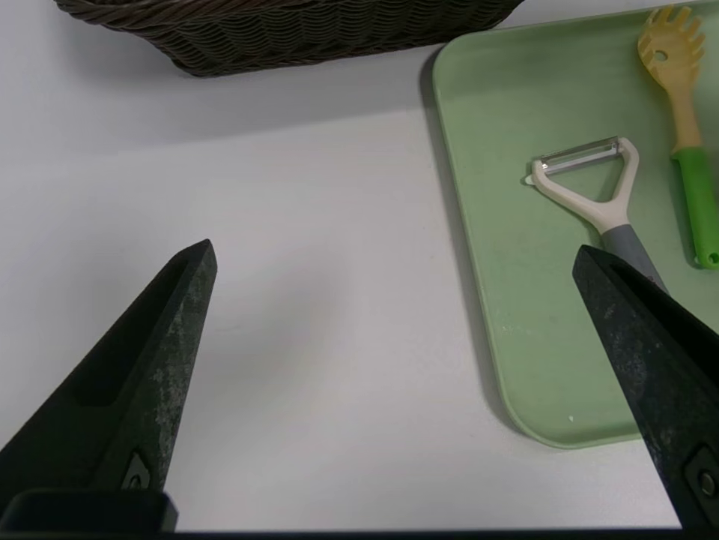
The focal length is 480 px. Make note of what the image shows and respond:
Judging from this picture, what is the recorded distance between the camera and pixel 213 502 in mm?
263

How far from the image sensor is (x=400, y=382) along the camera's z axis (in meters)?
0.28

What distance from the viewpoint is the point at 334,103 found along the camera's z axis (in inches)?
12.99

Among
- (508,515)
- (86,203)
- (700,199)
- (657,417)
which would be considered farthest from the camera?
(86,203)

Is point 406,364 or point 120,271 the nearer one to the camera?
point 406,364

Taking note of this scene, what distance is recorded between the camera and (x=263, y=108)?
0.33 m

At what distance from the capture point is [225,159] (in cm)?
32.1

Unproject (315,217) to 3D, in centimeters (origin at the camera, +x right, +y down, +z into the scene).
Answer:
(-2.8, -3.3, 30.7)

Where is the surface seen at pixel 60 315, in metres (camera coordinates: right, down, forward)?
(-0.185, 0.028, 0.295)

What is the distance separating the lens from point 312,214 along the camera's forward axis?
308 mm

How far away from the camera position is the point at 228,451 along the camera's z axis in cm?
27.0

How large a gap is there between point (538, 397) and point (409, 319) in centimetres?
8.5

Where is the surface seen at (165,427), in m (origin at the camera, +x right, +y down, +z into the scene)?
(-0.035, 0.029, 0.087)

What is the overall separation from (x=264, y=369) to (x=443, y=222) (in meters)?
0.14

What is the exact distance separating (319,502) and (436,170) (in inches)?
8.28

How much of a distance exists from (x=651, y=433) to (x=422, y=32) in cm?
29.4

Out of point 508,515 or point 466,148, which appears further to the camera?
point 466,148

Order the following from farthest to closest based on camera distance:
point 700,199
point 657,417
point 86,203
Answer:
point 86,203 > point 700,199 > point 657,417

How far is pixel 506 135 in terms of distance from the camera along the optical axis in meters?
0.32

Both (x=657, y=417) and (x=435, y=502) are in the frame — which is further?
(x=435, y=502)

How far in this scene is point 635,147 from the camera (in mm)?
311

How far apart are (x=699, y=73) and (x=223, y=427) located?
1.255ft

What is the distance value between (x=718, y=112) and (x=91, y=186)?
0.42 metres
